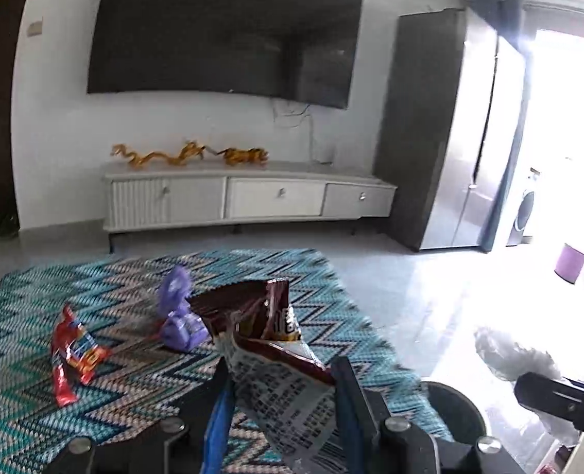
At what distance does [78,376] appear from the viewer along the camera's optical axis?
235 mm

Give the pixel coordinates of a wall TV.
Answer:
[223,28]

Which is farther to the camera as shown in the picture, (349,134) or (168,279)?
(349,134)

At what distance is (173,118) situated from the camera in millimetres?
1545

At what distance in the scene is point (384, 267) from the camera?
5.718 feet

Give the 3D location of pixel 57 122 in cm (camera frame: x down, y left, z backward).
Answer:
(-65.2, 120.1, -124.5)

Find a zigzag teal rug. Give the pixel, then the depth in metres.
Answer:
(32,424), 0.181 metres

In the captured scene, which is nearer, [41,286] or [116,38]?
[41,286]

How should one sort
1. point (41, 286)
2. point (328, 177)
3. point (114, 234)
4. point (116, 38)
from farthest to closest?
1. point (328, 177)
2. point (114, 234)
3. point (116, 38)
4. point (41, 286)

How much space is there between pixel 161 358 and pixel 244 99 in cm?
167.6

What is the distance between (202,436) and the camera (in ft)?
0.224

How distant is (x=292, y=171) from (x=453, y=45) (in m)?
1.339

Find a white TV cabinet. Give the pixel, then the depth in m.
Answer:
[248,195], 1.675 m

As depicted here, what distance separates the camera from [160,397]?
0.257 metres

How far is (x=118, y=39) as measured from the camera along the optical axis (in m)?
1.190

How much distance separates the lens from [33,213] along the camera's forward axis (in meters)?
1.352

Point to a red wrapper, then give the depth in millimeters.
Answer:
(76, 352), 241 millimeters

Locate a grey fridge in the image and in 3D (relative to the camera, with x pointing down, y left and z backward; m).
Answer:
[444, 131], at (-0.678, -0.932, -1.721)

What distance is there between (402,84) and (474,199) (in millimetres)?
975

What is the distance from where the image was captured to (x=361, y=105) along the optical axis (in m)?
2.067

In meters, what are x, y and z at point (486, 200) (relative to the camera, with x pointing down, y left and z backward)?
(-0.339, -1.533, -2.163)

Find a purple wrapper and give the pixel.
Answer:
(179,314)

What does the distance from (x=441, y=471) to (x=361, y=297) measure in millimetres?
1393
